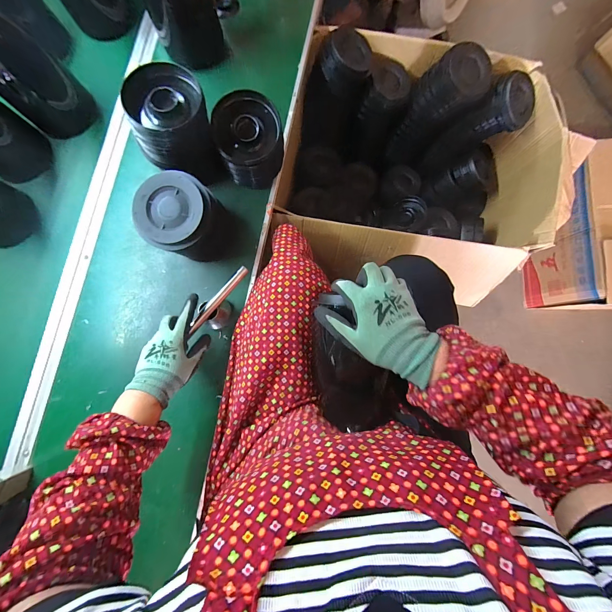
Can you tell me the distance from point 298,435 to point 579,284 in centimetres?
129.4

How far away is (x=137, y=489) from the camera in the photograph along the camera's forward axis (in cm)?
34.6

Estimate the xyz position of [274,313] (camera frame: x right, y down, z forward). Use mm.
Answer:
(-49, 11, 432)

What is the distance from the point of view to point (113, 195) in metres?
0.579

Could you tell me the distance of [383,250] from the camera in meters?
0.637

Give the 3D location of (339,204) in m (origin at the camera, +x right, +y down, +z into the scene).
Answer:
(0.103, -0.316, 0.856)

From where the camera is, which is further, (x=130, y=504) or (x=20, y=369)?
(x=20, y=369)

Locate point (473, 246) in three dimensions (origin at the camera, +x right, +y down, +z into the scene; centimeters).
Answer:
(36.9, -13.0, 60.5)

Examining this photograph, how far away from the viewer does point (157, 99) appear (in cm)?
44.0

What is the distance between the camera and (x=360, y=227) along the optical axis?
0.605 m

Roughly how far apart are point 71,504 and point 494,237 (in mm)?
977

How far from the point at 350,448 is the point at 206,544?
0.148 metres

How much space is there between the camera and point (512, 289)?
1.332m

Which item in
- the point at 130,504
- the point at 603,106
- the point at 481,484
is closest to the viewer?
the point at 481,484

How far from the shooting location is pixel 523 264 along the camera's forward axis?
1.300 m

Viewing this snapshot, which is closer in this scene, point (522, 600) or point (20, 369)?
point (522, 600)

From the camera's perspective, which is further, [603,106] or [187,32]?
[603,106]

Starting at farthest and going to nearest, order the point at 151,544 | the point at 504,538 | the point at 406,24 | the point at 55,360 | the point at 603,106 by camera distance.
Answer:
1. the point at 603,106
2. the point at 406,24
3. the point at 55,360
4. the point at 151,544
5. the point at 504,538

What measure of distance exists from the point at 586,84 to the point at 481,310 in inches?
54.09

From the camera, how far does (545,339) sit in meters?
1.281

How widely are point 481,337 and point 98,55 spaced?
1689 millimetres

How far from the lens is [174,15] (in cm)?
52.3

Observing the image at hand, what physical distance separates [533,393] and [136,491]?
470 mm
